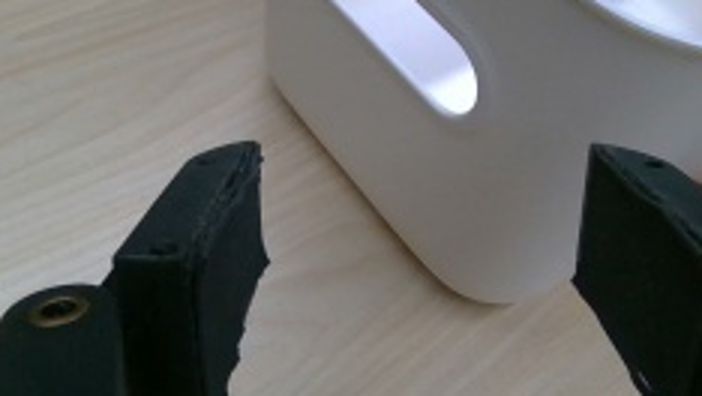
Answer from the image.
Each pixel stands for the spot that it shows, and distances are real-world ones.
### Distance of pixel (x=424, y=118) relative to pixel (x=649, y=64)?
7.7 cm

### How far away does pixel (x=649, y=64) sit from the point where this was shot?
13.5 cm

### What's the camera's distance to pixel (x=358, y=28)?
20.8 cm

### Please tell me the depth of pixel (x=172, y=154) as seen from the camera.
27.3 cm

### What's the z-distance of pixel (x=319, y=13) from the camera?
22.5 cm

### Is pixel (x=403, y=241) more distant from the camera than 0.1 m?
Yep

